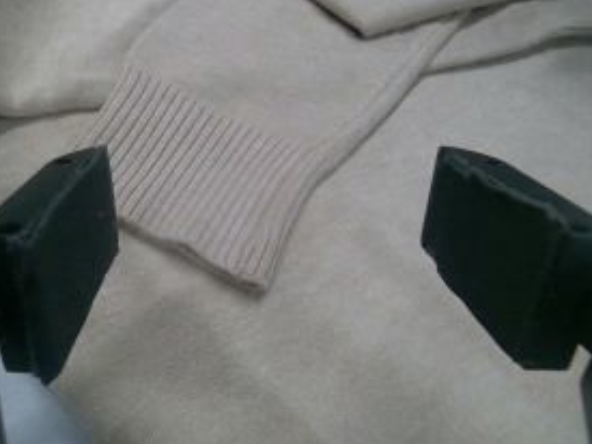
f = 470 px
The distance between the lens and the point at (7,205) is 3 inches.
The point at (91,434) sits 4 inches from the camera.
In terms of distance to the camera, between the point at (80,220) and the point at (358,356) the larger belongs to the point at (358,356).
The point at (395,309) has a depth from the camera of 6 inches.
